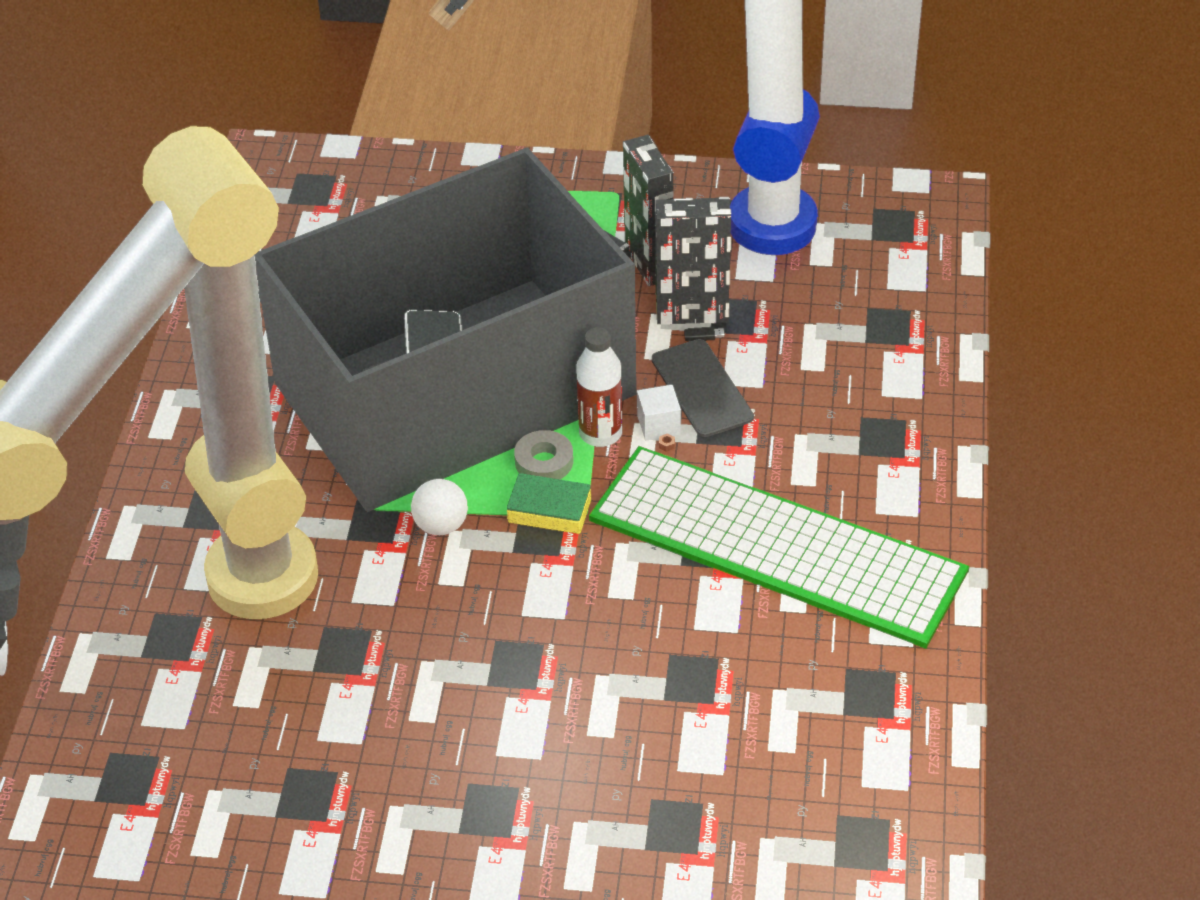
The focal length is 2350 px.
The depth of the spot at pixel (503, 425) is 286 centimetres.
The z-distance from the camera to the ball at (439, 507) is 276 centimetres.
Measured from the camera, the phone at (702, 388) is 296 centimetres away.
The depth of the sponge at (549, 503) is 280 centimetres.
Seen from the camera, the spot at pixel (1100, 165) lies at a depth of 468 centimetres.
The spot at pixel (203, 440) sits 264 centimetres from the camera.
